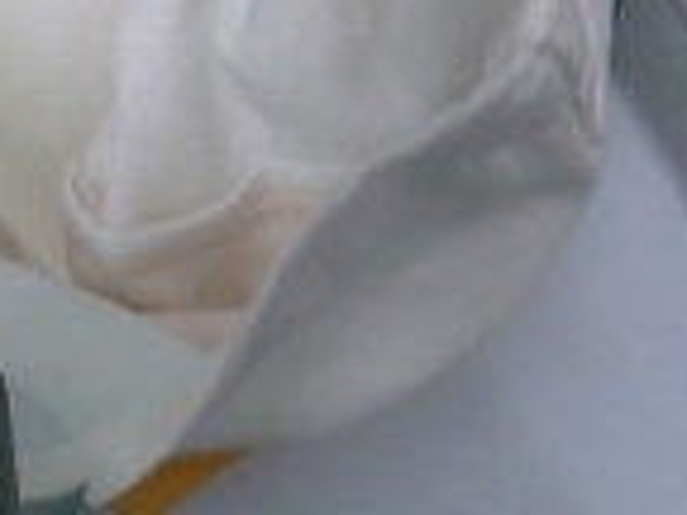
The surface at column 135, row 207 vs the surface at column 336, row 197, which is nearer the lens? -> the surface at column 336, row 197
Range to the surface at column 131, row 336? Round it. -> 17 centimeters
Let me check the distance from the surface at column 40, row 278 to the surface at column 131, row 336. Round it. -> 2 centimeters
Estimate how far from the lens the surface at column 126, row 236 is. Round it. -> 17 centimeters
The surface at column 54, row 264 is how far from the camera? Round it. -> 21 centimeters
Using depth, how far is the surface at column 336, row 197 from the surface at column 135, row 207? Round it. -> 7 centimeters
